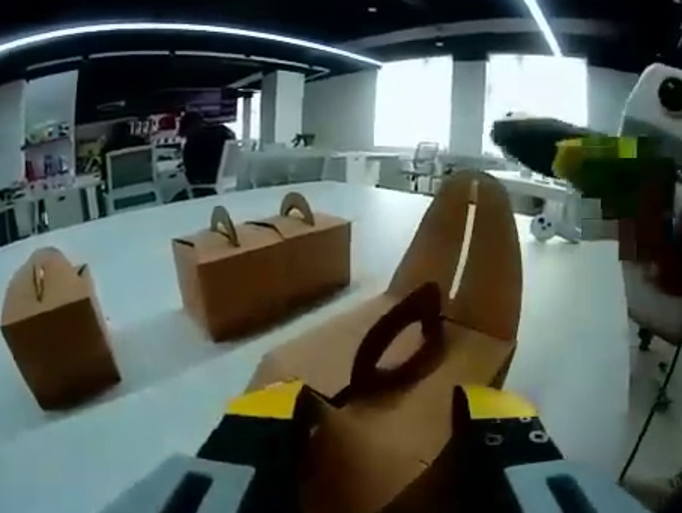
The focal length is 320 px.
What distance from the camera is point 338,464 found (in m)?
0.091

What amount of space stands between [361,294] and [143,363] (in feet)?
0.856

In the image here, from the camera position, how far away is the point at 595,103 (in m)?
2.902

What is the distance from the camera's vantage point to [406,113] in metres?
4.906

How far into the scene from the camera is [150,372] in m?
0.234

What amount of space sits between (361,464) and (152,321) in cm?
31.3

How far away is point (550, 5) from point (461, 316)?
390.2cm

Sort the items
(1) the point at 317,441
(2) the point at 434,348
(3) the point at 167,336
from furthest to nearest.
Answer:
(3) the point at 167,336 → (2) the point at 434,348 → (1) the point at 317,441

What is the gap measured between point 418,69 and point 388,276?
5.302m

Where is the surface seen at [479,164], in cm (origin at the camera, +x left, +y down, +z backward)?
(-206.0, -136.8, -427.1)

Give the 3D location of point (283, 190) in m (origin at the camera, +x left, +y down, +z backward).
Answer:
(0.214, -0.239, -1.132)

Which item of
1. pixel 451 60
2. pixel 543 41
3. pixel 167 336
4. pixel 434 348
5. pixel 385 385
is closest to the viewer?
pixel 385 385

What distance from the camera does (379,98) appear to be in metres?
5.138

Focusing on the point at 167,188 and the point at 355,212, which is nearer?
the point at 355,212

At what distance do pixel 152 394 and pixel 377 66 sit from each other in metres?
5.967

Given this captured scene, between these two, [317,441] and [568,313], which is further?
[568,313]

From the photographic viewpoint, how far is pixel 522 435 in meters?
0.071

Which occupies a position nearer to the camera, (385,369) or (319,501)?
(319,501)

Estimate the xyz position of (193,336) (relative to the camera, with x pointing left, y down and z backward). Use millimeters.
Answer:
(152, 81, -292)

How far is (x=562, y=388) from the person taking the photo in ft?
0.676

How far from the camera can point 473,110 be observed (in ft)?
13.661

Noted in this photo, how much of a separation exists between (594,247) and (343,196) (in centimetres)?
75.5

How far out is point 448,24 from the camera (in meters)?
3.323
